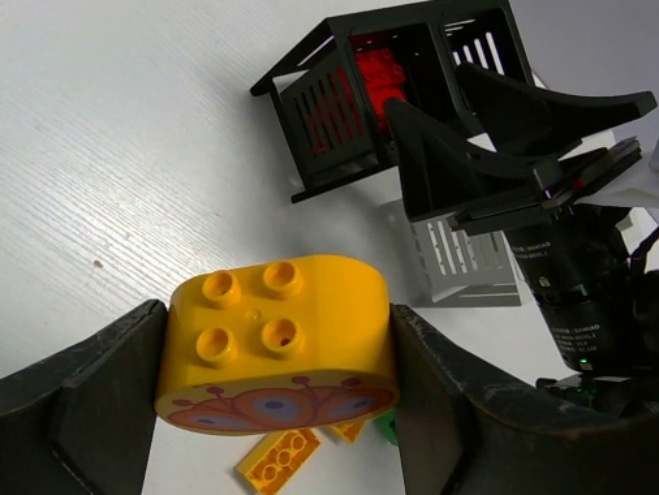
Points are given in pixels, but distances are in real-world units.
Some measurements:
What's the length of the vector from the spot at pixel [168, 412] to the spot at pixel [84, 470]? ~2 inches
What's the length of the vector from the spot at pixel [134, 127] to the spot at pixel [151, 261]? ~4 inches
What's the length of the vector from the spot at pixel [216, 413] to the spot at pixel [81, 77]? ~13 inches
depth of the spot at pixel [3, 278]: ~13 inches
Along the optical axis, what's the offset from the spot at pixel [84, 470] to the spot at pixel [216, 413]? ~2 inches
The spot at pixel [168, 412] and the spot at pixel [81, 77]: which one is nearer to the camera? The spot at pixel [168, 412]
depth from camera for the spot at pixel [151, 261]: ~15 inches
